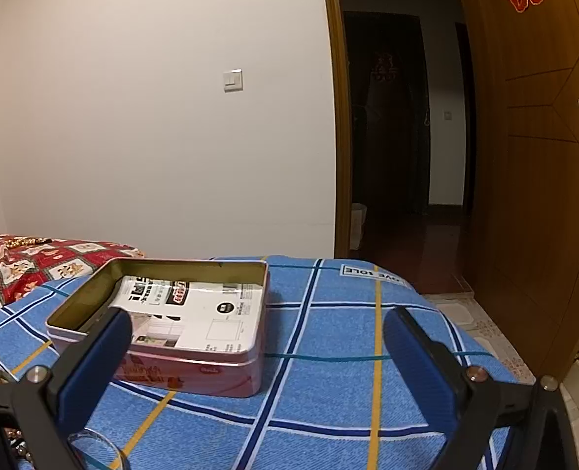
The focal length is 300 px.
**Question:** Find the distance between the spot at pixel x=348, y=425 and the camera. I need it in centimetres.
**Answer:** 17.9 cm

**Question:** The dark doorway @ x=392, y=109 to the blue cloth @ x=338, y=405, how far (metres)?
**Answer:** 2.899 m

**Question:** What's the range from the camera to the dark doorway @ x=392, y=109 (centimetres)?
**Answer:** 259.8 cm

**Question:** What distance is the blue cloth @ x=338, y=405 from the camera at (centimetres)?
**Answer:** 19.8 cm

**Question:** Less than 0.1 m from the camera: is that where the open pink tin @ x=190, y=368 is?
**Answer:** No

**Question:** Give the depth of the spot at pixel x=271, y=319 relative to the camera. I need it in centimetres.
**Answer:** 31.3 cm

